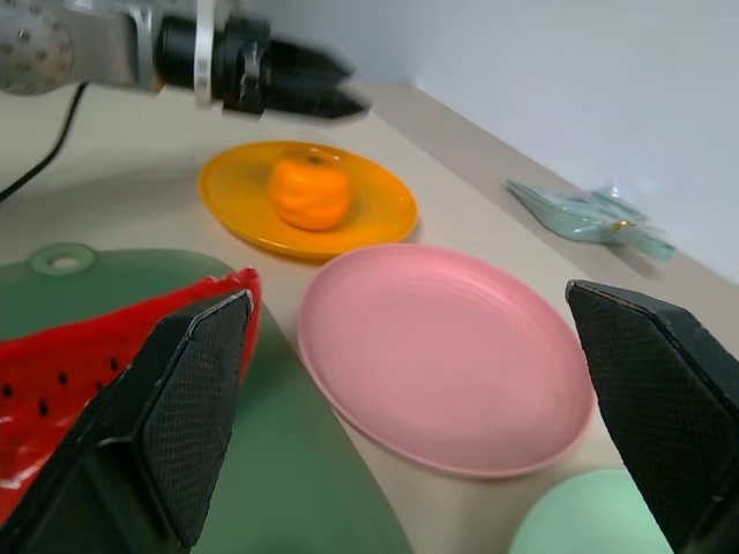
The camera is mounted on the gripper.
Need to know the nearer one: the spot at (636, 274) or the spot at (667, 524).

spot at (667, 524)

Assess if the spot at (222, 43) is at a larger distance from the camera than the spot at (232, 367).

yes

At what distance from the camera does the spot at (75, 338) appear (cm)? No need to be exact. Digits only.

16

I'd like the distance from the camera to the spot at (676, 351). Use cm. No need to be exact. Digits only.

7

What is the depth value of the spot at (24, 21) (cm)? No need to be exact. Digits only.

25

distance from the spot at (24, 21) to the spot at (676, 351) (cm)? No need to be exact. Digits only.

33

